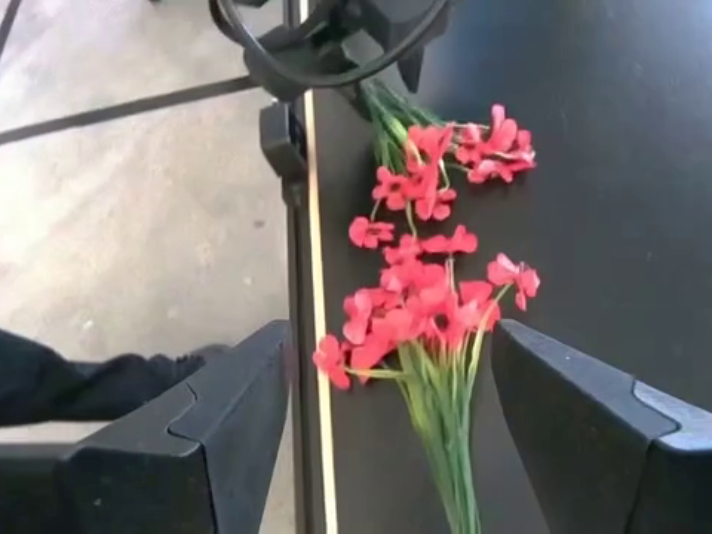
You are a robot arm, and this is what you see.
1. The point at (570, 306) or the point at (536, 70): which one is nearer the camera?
The point at (570, 306).
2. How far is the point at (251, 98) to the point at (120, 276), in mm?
749 millimetres.
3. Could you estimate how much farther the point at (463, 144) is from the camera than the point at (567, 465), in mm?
325 millimetres.
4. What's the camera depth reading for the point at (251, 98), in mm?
1699 millimetres.
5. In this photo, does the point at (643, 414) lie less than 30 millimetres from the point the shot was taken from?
No.
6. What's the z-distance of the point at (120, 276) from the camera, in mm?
1495 millimetres.
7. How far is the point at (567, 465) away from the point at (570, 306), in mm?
288 millimetres.
